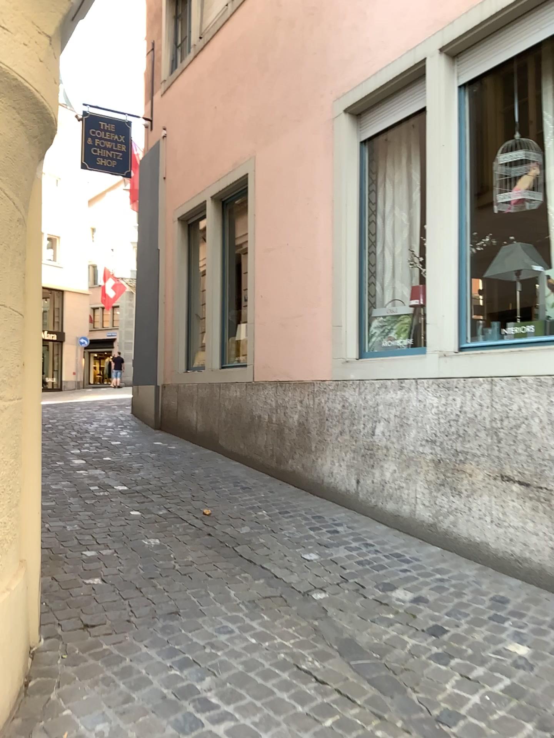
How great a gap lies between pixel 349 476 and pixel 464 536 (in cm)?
115

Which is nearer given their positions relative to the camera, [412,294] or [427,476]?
[427,476]

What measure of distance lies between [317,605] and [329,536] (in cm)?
106

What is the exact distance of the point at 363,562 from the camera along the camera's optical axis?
3611 millimetres

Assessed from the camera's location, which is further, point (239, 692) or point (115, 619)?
point (115, 619)

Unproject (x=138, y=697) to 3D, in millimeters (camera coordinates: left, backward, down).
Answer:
(482, -2129, 1143)

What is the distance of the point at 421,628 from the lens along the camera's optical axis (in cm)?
279

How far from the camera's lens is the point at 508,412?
11.5 ft

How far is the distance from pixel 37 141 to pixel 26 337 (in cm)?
74

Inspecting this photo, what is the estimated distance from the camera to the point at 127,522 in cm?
411

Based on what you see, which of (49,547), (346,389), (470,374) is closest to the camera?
(49,547)

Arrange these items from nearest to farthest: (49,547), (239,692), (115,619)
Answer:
(239,692)
(115,619)
(49,547)

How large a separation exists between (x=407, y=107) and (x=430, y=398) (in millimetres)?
2076

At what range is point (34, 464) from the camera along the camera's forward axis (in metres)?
2.44

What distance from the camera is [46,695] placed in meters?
2.13

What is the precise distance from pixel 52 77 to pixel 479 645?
2727 mm

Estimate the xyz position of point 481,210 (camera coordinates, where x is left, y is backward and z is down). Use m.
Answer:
(-1.36, -4.13, -1.05)

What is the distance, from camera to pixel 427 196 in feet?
13.6

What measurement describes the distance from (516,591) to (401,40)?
354 cm

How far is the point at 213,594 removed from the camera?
3051mm

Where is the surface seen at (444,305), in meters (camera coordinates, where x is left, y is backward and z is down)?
(-1.09, -4.05, -0.40)

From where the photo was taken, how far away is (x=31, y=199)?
7.05 ft

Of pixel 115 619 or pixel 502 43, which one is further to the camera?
pixel 502 43
